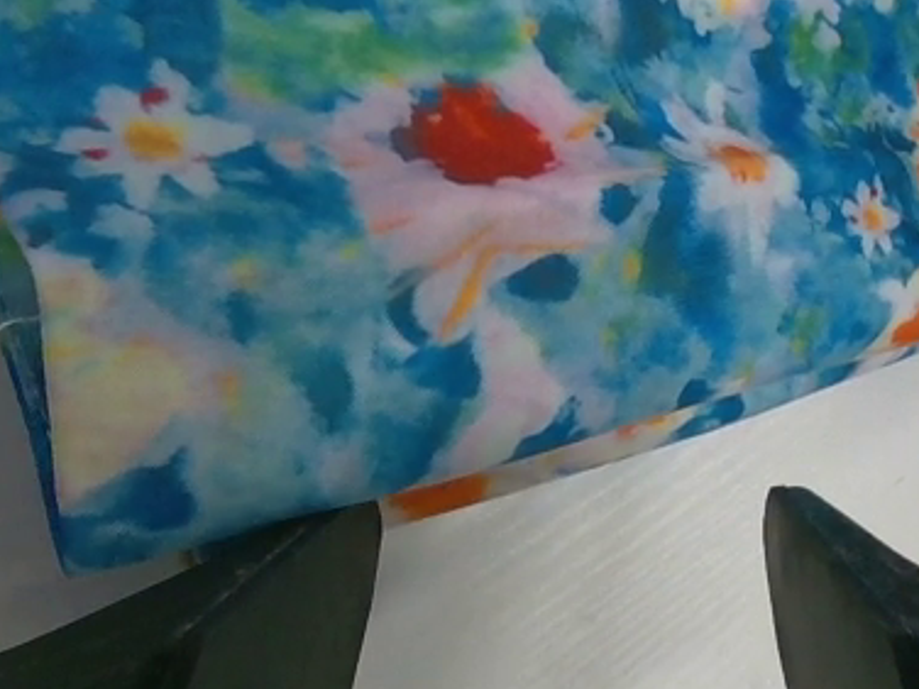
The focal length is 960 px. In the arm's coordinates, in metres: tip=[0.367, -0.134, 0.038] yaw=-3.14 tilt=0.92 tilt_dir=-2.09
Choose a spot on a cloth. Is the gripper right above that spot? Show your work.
Cloth: at (433, 155)
Going straight down, the gripper lands at: (547, 472)
Gap right in the image: about -0.018 m
Gap up in the image: about 0.049 m
Image right, in the arm's axes = (cos(yaw), sin(yaw)) = (cos(-3.14), sin(-3.14)) = (-1.000, -0.002)
Image up, in the arm's axes = (-sin(yaw), cos(yaw)) = (0.002, -1.000)
Move = gap right * image right + gap up * image up = -0.018 * (-1.000, -0.002) + 0.049 * (0.002, -1.000) = (0.018, -0.049) m
Target = tip + move = (0.367, -0.134) + (0.018, -0.049) = (0.385, -0.183) m
Length of the move = sqrt(0.018^2 + (-0.049)^2) = 0.052 m
Lined up (within 0.02 m)? 0.052 >= 0.02, so no
